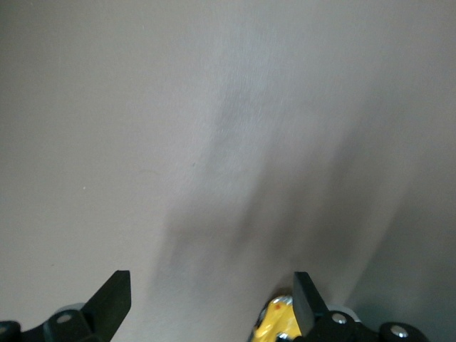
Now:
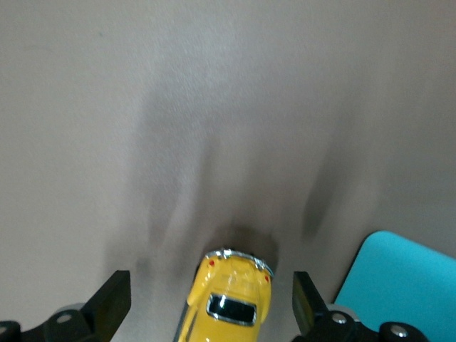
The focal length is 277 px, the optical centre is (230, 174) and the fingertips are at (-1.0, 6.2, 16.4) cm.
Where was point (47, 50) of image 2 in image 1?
[154, 172]
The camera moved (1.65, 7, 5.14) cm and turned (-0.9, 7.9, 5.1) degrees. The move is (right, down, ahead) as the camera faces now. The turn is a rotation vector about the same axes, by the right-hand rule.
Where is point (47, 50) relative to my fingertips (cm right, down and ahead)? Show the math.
In image 1: (154, 172)
Lens distortion: small
Corrected for the turn = (154, 172) rotated by (0.9, -7.9, -5.1) degrees = (111, 176)
Parallax in y = 176 - 50 = 126 px
Pixels from centre = 176 - 174 = 2 px
Depth = (focal length * move down - pixels from centre * move ahead) / parallax = (277 * 7 - 2 * 5.14) / 126 = (1939 - 10.28) / 126 = 1928.72 / 126 = 15.3 cm
Right of the camera = (x - centre x) * depth / focal length = (47 - 230) * 15.3 / 277 = -10.1 cm
Down from the camera = (y - centre y) * depth / focal length = (50 - 174) * 15.3 / 277 = -6.8 cm
From the fingertips = (right, down, depth) - fingertips = (-10.1, -6.8, 15.3) - (-1.0, 6.2, 16.4) = (-9.1, -13.0, -1.1) cm
If I closed now, would that point be between the fingertips? no
